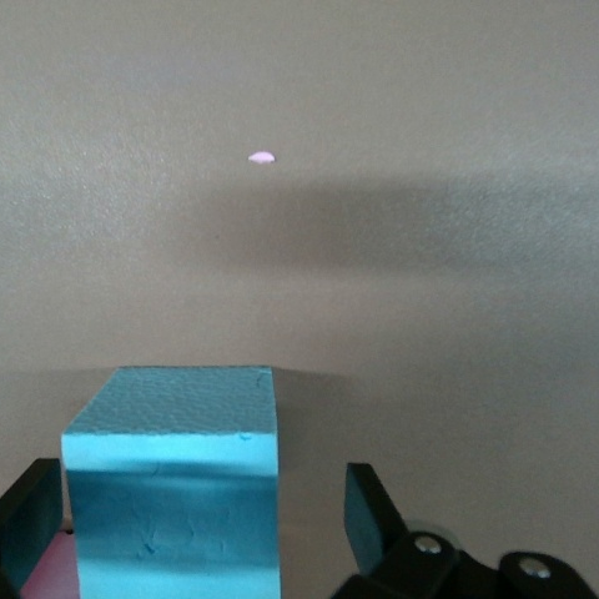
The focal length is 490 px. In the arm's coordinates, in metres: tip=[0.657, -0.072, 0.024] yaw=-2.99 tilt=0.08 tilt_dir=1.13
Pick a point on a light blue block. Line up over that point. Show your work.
Light blue block: at (171, 488)
Where the gripper would land: (204, 487)
Error right in the picture ≈ -0.005 m
Error up in the picture ≈ 0.017 m
Picture right, in the arm's axes = (cos(yaw), sin(yaw)) = (cos(-2.99), sin(-2.99)) = (-0.989, -0.151)
Picture up, in the arm's axes = (-sin(yaw), cos(yaw)) = (0.151, -0.989)
Move = error right × picture right + error up × picture up = -0.005 × (-0.989, -0.151) + 0.017 × (0.151, -0.989) = (0.008, -0.016) m
Target = tip + move = (0.657, -0.072) + (0.008, -0.016) = (0.665, -0.088) m
Length of the move = √(0.008² + (-0.016)²) = 0.018 m
Already lined up (within 0.02 m)? 0.018 < 0.02, so yes
